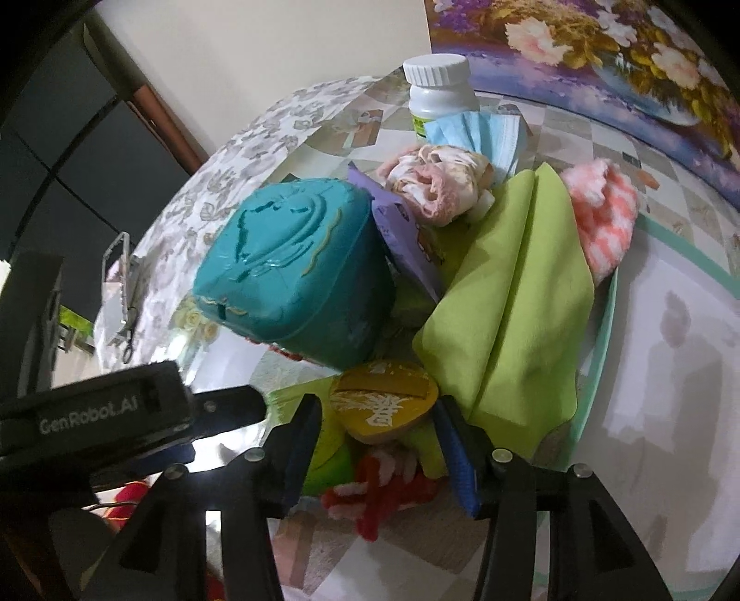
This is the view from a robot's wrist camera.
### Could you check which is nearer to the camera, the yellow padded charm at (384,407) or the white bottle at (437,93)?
yellow padded charm

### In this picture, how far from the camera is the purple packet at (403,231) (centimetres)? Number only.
10.7

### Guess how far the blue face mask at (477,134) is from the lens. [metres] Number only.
0.156

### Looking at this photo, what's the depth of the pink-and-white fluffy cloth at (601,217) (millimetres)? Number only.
118

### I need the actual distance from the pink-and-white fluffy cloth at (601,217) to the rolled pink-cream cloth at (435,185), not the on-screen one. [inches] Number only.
4.2

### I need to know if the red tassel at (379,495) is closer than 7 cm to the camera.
no

